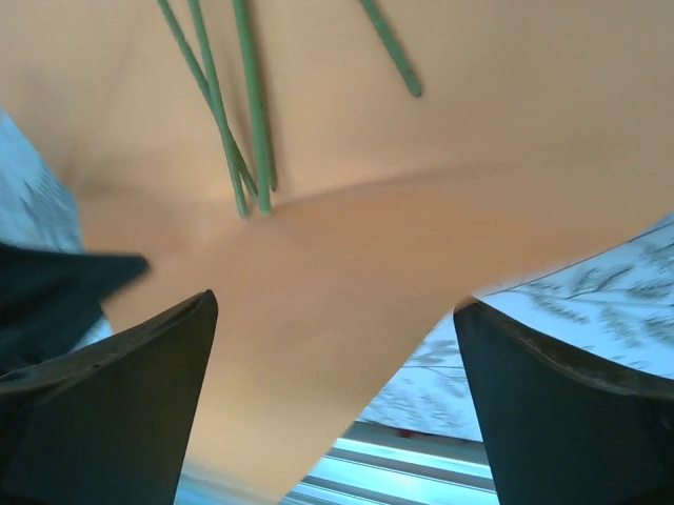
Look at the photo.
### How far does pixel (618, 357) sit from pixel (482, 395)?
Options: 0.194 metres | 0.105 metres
0.105 metres

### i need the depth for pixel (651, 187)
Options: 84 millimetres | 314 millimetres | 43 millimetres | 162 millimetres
162 millimetres

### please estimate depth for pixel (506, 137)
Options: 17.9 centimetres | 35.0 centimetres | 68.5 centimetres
17.9 centimetres

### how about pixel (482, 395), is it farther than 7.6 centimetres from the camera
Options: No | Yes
Yes

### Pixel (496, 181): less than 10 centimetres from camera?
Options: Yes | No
No

